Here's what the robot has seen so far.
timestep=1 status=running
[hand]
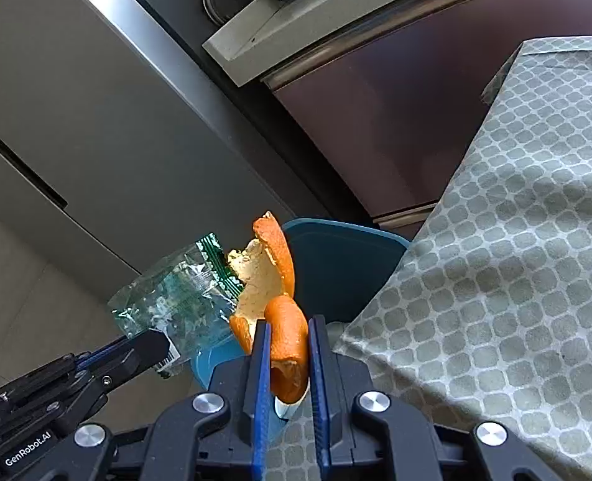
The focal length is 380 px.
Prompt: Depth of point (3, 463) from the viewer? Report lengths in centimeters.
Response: 10.1cm

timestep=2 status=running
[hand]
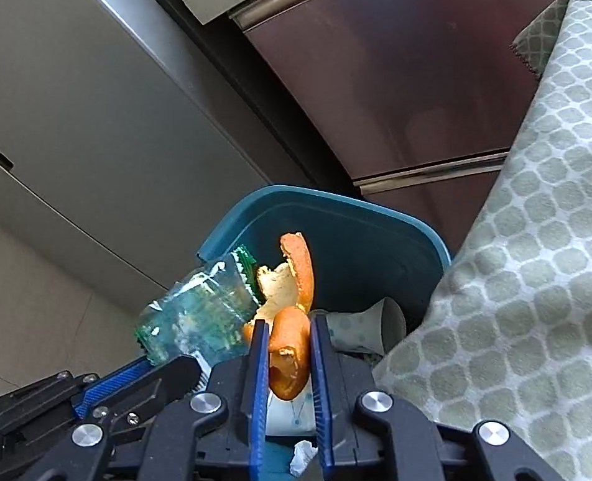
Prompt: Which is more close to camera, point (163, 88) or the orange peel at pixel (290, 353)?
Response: the orange peel at pixel (290, 353)

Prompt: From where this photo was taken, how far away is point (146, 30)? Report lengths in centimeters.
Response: 34.7cm

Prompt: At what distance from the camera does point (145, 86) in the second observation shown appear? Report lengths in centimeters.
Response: 39.1cm

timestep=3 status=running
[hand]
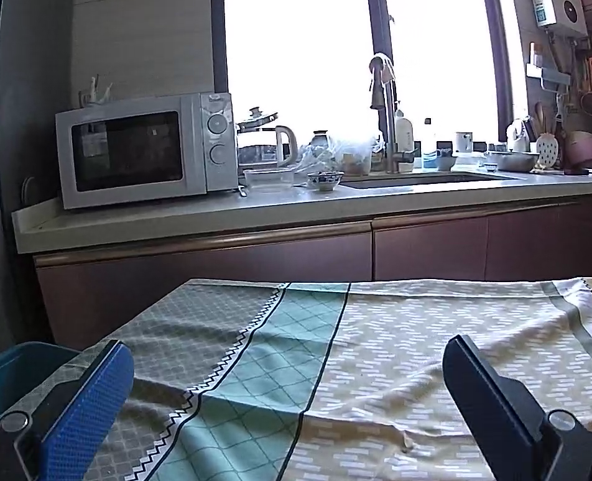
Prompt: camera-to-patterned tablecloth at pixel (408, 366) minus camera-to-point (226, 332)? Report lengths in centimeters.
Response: -7.4cm

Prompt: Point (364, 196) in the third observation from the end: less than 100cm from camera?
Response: yes

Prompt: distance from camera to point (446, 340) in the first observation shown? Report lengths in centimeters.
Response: 15.3cm

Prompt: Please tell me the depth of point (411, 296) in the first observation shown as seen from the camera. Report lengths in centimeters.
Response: 17.8cm

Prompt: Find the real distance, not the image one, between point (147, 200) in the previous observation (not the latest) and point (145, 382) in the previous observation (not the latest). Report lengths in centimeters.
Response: 50.9cm

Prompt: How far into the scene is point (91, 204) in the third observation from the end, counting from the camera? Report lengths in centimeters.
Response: 71.4cm

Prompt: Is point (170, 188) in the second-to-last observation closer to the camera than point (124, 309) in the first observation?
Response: no

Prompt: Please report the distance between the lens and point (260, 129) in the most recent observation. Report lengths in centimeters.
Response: 119.1cm

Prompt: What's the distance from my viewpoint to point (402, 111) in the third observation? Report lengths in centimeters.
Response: 135.9cm

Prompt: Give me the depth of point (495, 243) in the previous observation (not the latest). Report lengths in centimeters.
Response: 11.5cm

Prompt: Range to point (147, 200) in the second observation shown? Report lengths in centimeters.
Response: 60.2cm

